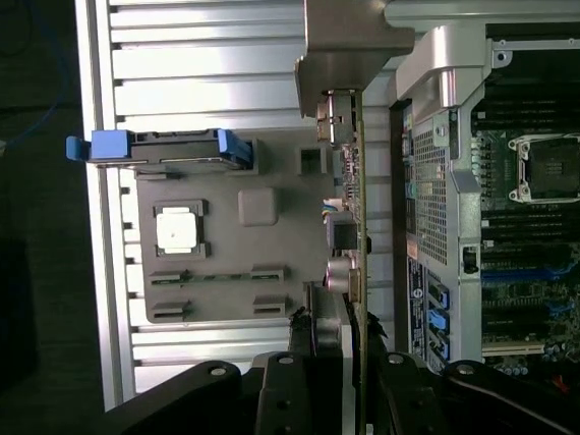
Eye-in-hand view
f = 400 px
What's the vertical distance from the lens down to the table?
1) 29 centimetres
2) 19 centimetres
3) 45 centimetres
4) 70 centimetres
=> 3
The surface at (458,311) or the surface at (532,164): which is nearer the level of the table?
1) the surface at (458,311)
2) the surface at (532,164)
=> 2
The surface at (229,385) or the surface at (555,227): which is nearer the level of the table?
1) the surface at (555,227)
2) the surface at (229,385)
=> 1
